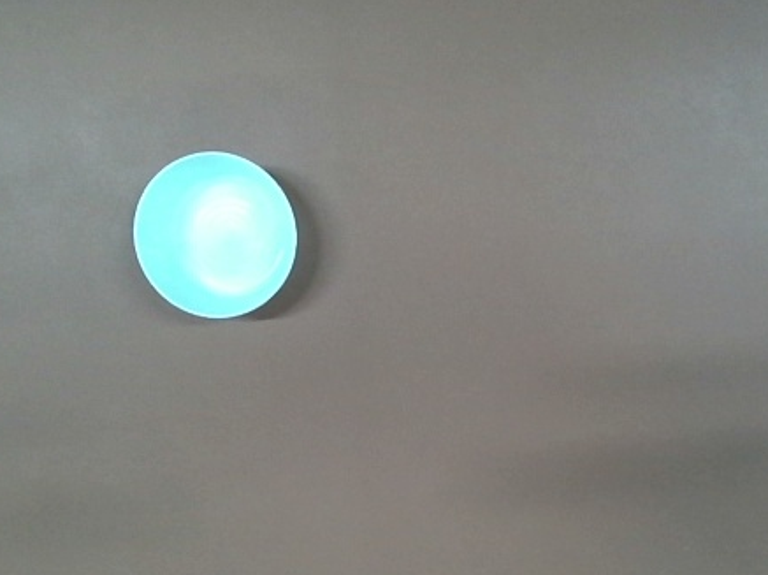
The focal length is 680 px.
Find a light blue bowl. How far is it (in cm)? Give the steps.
Location: (215, 222)
Edge pixels: (215, 152), (215, 317)
Size in pixels = 317 − 152 = 165 px
True size ≈ 12.4 cm
Distance = focal length × true size ÷ size in pixels = 680 × 12.4 ÷ 165 = 51.1 cm
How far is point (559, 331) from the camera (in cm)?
54.6
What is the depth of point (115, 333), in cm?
55.2
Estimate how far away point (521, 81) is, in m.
0.517
